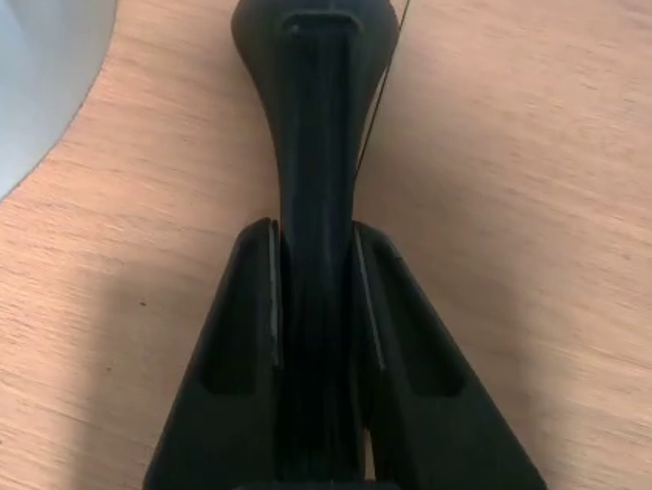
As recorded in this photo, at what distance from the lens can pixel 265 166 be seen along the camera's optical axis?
144 millimetres

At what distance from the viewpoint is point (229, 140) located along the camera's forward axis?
14.4 cm

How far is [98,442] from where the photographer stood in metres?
0.115

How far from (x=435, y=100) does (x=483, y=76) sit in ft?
0.067

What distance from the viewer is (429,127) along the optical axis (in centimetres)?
16.2

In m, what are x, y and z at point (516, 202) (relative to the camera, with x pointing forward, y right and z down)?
(0.158, 0.056, -0.013)

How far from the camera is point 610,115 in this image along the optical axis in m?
0.175

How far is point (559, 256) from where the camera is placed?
15.3cm

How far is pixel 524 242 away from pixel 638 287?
34 millimetres

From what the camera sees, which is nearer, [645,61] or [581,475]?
[581,475]

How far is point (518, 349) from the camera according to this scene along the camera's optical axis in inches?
5.50

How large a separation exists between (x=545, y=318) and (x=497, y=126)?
0.062 meters

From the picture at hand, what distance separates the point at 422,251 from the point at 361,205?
21 millimetres

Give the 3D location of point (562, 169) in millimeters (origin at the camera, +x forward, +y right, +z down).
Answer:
(165, 73, -23)

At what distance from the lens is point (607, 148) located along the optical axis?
0.559ft

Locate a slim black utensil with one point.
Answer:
(315, 162)

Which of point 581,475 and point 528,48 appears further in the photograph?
point 528,48
